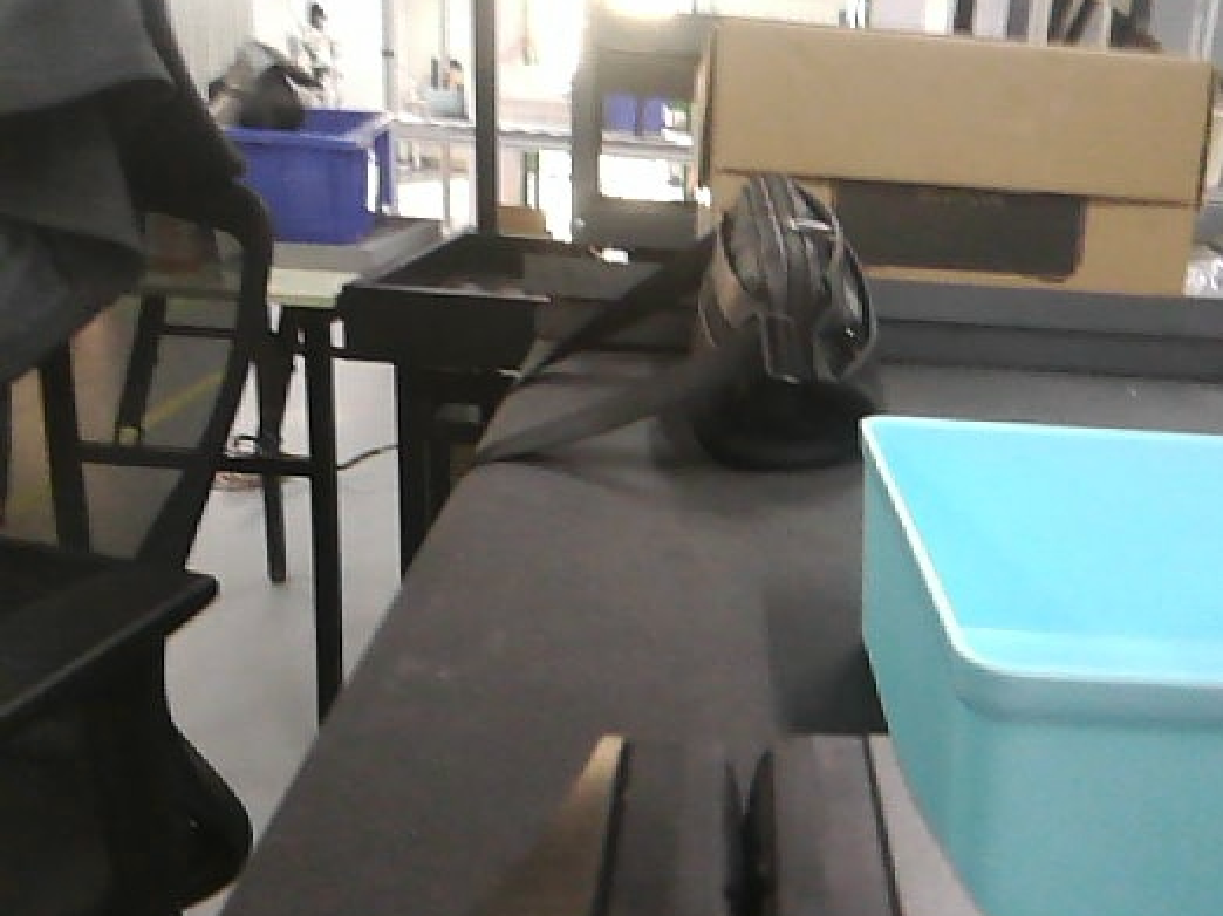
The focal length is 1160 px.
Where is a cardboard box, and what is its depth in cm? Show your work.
Pixel: (980, 160)
Opposite edges: (701, 139), (1201, 179)
Apparent size = √((1201 - 701)² + (179 - 139)²) = 502 px
Actual size ≈ 47.2 cm
Depth = focal length × actual size / apparent size = 1160 × 47.2 / 502 = 109.1 cm
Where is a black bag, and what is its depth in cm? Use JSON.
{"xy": [774, 387], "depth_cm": 73.2}
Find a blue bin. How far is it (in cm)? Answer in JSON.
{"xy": [1167, 816], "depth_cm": 31.2}
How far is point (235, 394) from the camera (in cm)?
99.2
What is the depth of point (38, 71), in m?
0.847
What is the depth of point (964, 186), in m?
1.093
